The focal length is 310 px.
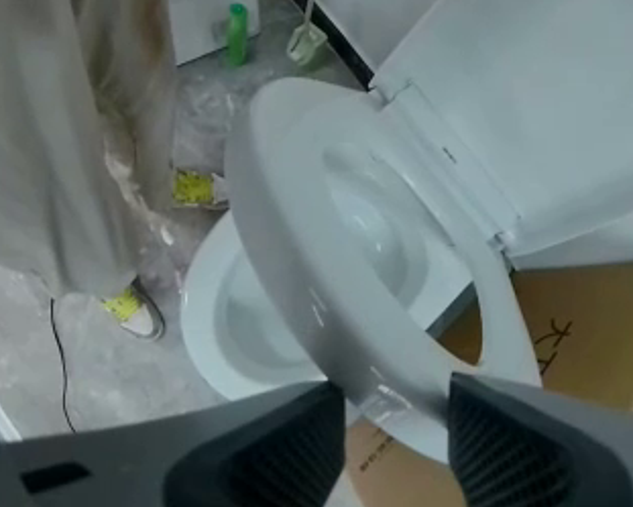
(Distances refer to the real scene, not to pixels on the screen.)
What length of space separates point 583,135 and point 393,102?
292 millimetres

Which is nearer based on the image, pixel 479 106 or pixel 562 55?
pixel 562 55

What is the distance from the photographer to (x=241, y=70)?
35.95 inches

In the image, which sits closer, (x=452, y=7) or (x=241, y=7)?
(x=452, y=7)

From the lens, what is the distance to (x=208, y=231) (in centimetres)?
86.3

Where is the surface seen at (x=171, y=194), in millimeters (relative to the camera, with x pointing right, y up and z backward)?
(-348, 134, -723)

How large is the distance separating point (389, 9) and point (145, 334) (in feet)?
3.547

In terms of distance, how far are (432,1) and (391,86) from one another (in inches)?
13.54

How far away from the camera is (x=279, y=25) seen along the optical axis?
94.1cm

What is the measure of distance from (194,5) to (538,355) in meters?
1.218

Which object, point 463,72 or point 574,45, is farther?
point 463,72

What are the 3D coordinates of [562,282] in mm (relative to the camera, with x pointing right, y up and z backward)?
(613, -86, -613)

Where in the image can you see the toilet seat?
(316,292)

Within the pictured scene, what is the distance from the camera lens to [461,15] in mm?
296

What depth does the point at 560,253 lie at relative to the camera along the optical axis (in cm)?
65.2

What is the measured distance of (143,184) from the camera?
2.006ft

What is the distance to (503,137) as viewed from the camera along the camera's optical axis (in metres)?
0.384

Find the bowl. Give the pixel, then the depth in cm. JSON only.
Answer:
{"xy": [214, 318], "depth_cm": 44.5}

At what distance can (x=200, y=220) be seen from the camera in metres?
0.860
